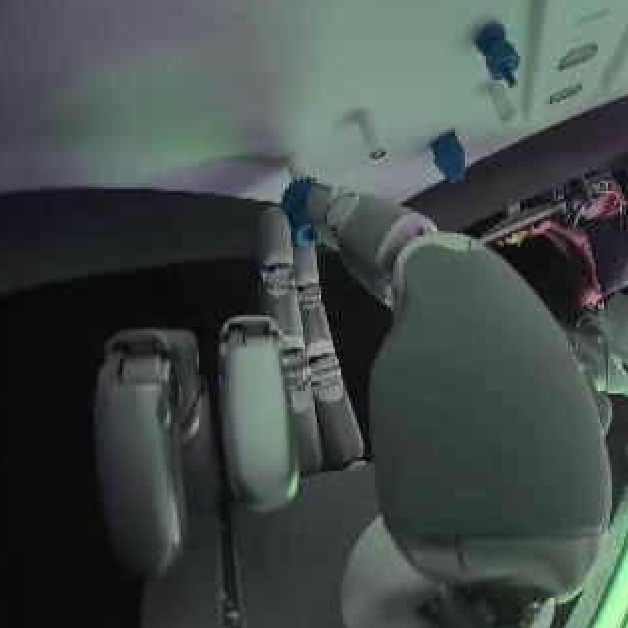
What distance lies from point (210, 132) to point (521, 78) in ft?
0.519

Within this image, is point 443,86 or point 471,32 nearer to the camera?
point 471,32

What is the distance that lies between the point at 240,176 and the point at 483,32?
127mm

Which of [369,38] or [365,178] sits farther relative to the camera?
[365,178]

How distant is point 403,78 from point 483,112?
7.5cm

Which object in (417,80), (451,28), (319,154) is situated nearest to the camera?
(451,28)

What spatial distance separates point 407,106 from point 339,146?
0.040m

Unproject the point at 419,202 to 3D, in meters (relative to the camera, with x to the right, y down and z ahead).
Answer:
(0.114, -0.100, 0.272)

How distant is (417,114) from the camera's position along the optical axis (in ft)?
0.401

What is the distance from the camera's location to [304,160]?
141mm

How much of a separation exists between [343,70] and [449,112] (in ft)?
0.256

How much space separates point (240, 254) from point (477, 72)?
0.228 meters

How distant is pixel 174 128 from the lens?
88 millimetres

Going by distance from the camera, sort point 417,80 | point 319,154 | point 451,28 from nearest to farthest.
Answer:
1. point 451,28
2. point 417,80
3. point 319,154

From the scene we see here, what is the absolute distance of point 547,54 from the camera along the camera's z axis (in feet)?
0.230

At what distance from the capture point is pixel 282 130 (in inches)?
4.38

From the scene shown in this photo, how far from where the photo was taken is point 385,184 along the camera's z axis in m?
0.203

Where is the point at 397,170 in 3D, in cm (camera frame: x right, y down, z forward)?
(6.0, -8.6, 18.3)

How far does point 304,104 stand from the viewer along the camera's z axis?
0.099 meters

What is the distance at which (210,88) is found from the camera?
3.06 inches

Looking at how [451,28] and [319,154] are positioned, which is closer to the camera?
[451,28]

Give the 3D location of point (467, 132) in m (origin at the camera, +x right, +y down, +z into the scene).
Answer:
(0.101, -0.102, 0.148)

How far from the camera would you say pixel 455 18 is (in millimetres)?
66
